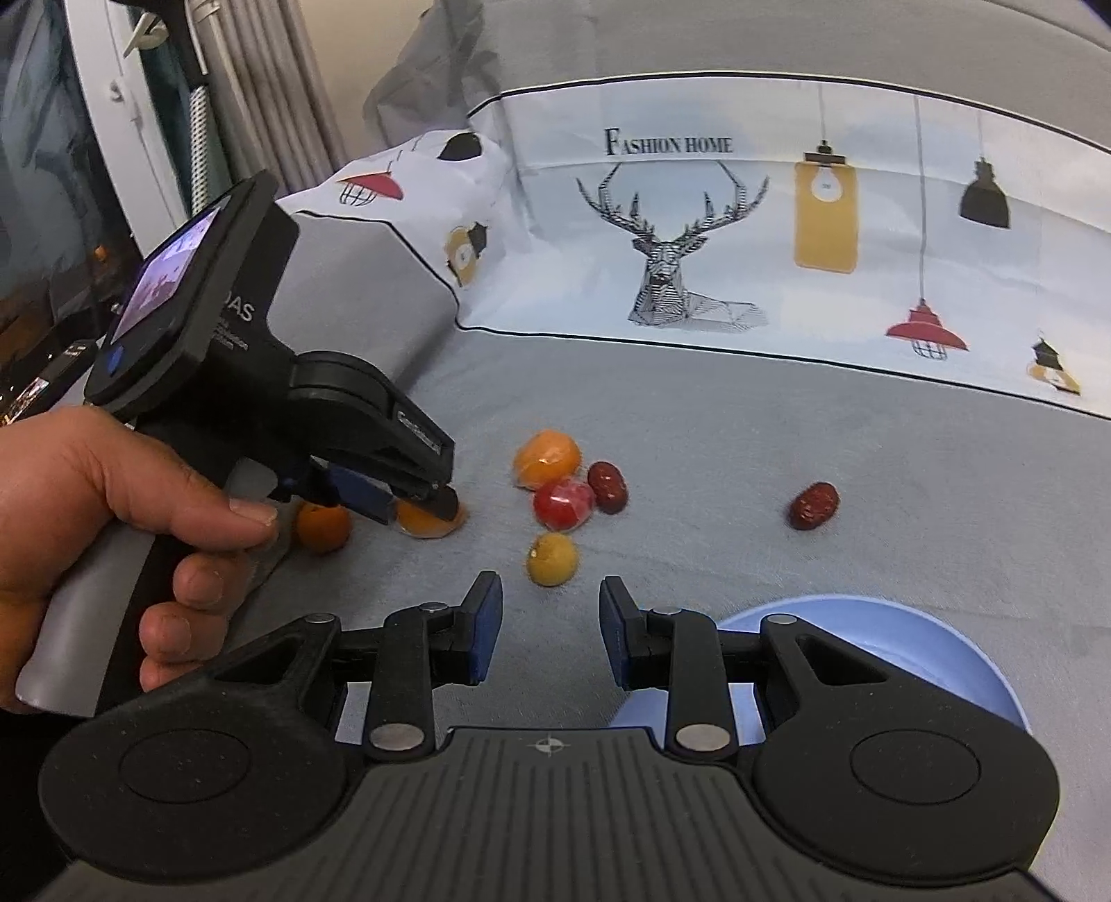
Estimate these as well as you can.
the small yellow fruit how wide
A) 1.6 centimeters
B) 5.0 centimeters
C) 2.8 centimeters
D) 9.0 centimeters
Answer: C
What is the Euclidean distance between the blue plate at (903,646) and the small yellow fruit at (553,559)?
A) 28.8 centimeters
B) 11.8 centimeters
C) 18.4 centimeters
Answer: C
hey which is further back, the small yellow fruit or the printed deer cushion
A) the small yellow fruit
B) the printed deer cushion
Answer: B
